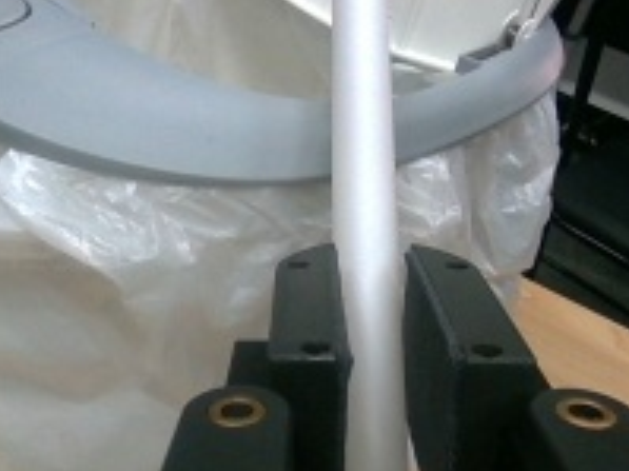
Question: please estimate depth for the stick at [361, 213]
Use cm.
Answer: Around 11.3 cm

Question: Let me know the depth of the surface at [121, 254]. Use cm.
Answer: Around 12.9 cm

Question: How much larger is the depth of the surface at [554, 39] than that of the white plastic liner at [14, 289] in cm?
Answer: Around 6.9 cm

Question: Give the 3D distance separating the white plastic liner at [14, 289] and the stick at [361, 213]. Use cm.
Answer: Around 8.7 cm

